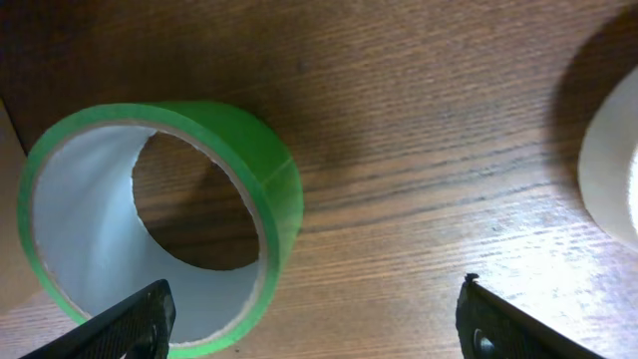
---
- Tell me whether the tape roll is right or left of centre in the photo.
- left
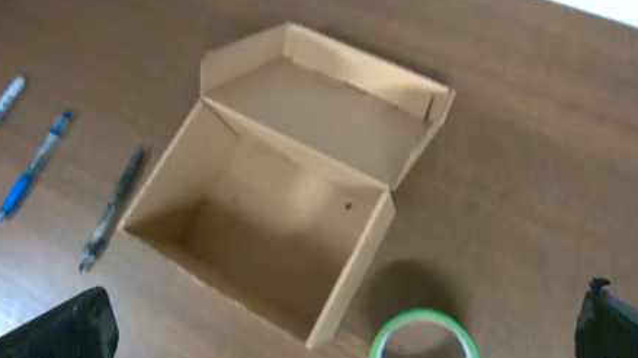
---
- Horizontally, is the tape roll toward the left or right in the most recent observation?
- right
